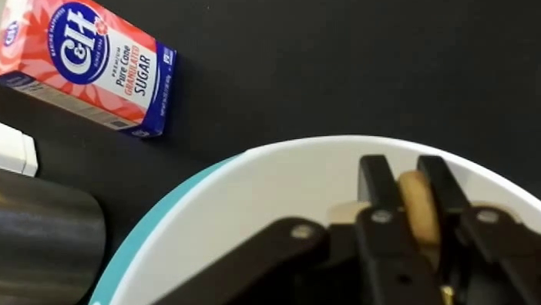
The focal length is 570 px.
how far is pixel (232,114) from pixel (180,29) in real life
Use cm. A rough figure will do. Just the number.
15
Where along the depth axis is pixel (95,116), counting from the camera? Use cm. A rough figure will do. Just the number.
55
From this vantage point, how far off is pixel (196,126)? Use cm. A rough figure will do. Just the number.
58
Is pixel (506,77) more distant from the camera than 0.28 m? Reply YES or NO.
YES
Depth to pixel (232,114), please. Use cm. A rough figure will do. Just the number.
55
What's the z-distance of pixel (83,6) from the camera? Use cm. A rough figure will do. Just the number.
53
